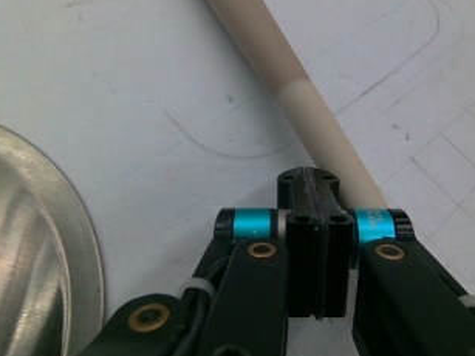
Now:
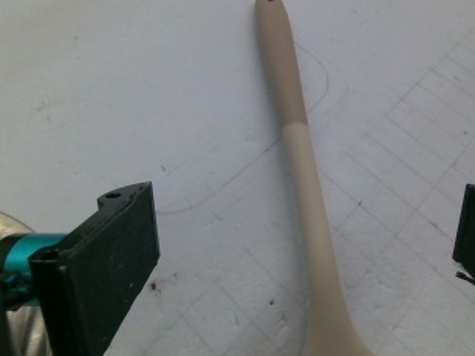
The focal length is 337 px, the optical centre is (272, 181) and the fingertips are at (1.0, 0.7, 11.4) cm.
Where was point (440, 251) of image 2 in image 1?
out of view
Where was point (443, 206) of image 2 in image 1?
out of view
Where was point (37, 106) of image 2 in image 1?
[67, 1]
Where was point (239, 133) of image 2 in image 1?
[328, 68]
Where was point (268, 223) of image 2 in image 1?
[371, 186]
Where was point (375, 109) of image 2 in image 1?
out of view
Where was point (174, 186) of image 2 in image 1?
[244, 123]
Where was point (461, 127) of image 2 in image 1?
out of view
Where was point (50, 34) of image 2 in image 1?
out of view
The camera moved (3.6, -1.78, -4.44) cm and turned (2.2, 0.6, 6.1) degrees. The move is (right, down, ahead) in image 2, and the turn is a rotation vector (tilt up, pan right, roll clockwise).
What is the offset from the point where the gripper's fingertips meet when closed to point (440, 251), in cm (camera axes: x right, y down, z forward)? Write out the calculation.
Same point in image 1: out of view, so can't triangulate
Depth ≈ 16.7 cm
Right of the camera = (x - centre x) * depth / focal length = (440 - 272) * 16.7 / 337 = 8.3 cm
Down from the camera = (y - centre y) * depth / focal length = (251 - 181) * 16.7 / 337 = 3.5 cm
From the fingertips = (right, down, depth) - fingertips = (8.3, 3.5, 16.7) - (1.0, 0.7, 11.4) = (7.3, 2.8, 5.3) cm
Between the fingers? no
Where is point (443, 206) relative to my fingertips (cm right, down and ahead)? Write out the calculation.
Same point in image 1: out of view, so can't triangulate
Depth ≈ 17.9 cm
Right of the camera = (x - centre x) * depth / focal length = (443 - 272) * 17.9 / 337 = 9.1 cm
Down from the camera = (y - centre y) * depth / focal length = (206 - 181) * 17.9 / 337 = 1.3 cm
From the fingertips = (right, down, depth) - fingertips = (9.1, 1.3, 17.9) - (1.0, 0.7, 11.4) = (8.1, 0.6, 6.5) cm
Between the fingers? no
